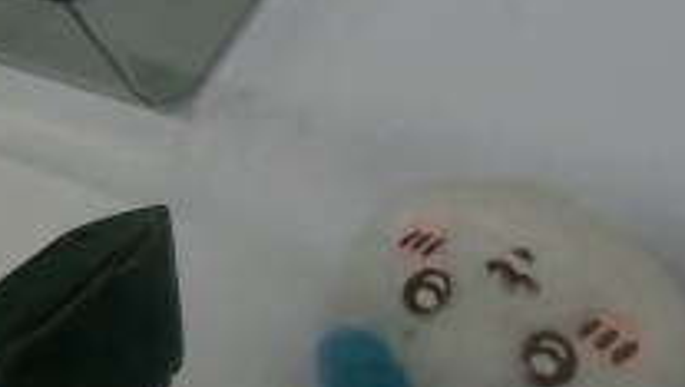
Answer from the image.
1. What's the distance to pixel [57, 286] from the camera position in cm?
around 7.2 cm
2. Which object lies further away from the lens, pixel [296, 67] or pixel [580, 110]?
pixel [296, 67]
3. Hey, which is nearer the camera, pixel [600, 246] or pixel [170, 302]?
pixel [170, 302]
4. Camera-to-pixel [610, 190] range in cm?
around 14.9 cm
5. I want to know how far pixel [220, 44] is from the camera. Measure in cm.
around 19.1 cm
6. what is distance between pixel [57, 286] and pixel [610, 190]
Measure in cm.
around 11.5 cm
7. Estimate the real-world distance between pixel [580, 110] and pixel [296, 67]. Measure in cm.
around 7.2 cm
